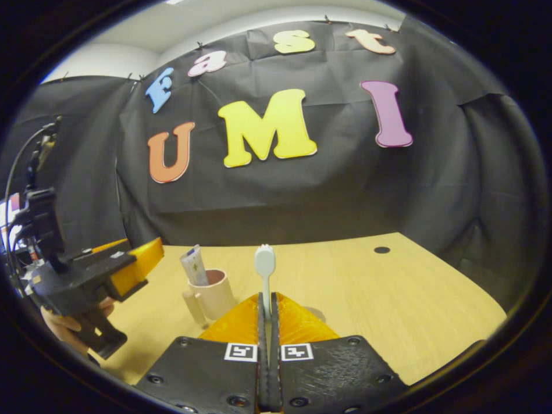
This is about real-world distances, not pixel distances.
- dist point (x=134, y=118) to point (x=312, y=249): 1.30 meters
- point (x=134, y=118) distance from lens: 0.79 meters
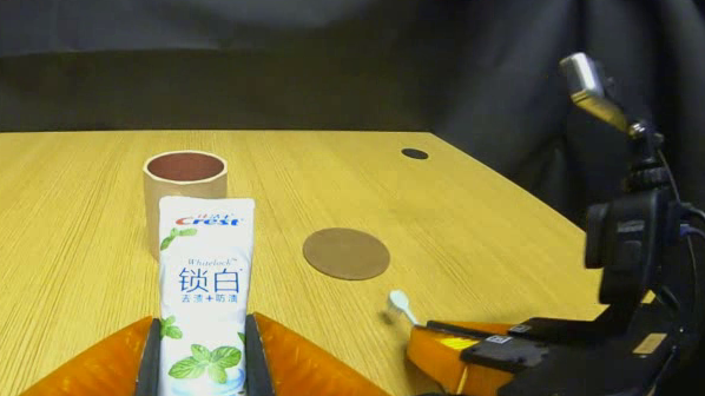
- dist point (x=15, y=321) to point (x=342, y=91): 0.66 meters
- point (x=382, y=310) distance from lens: 0.31 meters
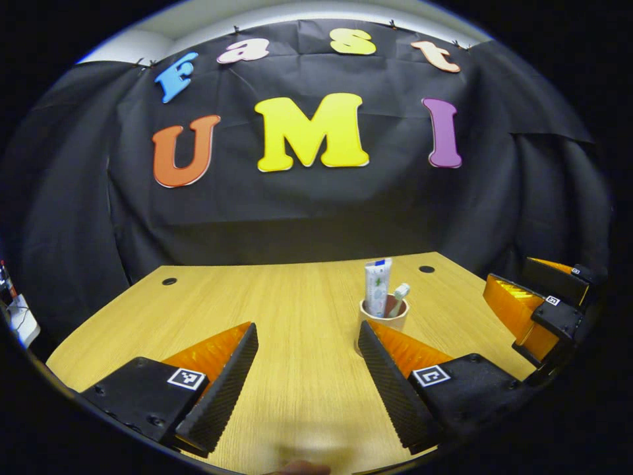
- dist point (x=279, y=319) to point (x=426, y=179): 0.67 meters
- point (x=409, y=273) distance from lens: 0.59 meters
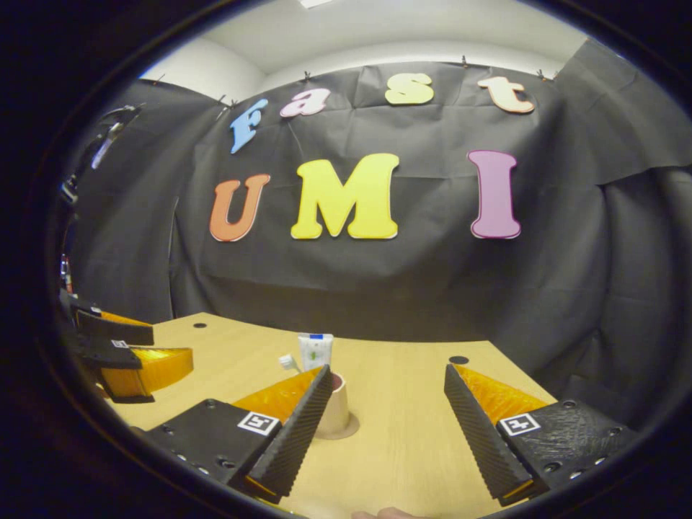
- dist point (x=559, y=227) to point (x=243, y=115): 1.61 meters
- point (x=390, y=267) distance from lens: 0.64 meters
